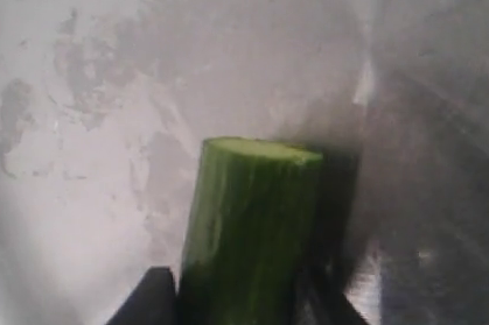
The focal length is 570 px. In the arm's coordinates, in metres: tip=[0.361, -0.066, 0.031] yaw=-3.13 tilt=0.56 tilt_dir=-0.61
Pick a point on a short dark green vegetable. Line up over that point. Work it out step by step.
Short dark green vegetable: at (248, 269)
Spot straight below the gripper: (236, 308)
Offset right in the image ≈ 0.007 m
Offset up in the image ≈ 0.011 m
Image right, in the arm's axes = (cos(yaw), sin(yaw)) = (cos(-3.13), sin(-3.13)) = (-1.000, -0.012)
Image up, in the arm's axes = (-sin(yaw), cos(yaw)) = (0.012, -1.000)
Move = offset right × image right + offset up × image up = 0.007 × (-1.000, -0.012) + 0.011 × (0.012, -1.000) = (-0.007, -0.011) m
Target = tip + move = (0.361, -0.066) + (-0.007, -0.011) = (0.354, -0.077) m
Length of the move = √((-0.007)² + (-0.011)²) = 0.013 m
Lined up before the move (within 0.02 m)? 0.013 < 0.02, so yes
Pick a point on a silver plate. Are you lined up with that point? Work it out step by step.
Silver plate: at (68, 77)
Spot straight below the gripper: (236, 308)
Offset right in the image ≈ -0.055 m
Offset up in the image ≈ 0.052 m
Image right, in the arm's axes = (cos(yaw), sin(yaw)) = (cos(-3.13), sin(-3.13)) = (-1.000, -0.012)
Image up, in the arm's axes = (-sin(yaw), cos(yaw)) = (0.012, -1.000)
Move = offset right × image right + offset up × image up = -0.055 × (-1.000, -0.012) + 0.052 × (0.012, -1.000) = (0.056, -0.051) m
Target = tip + move = (0.361, -0.066) + (0.056, -0.051) = (0.417, -0.117) m
Length of the move = √(0.056² + (-0.051)²) = 0.076 m
Lined up (within 0.02 m)? 0.076 ≥ 0.02, so no
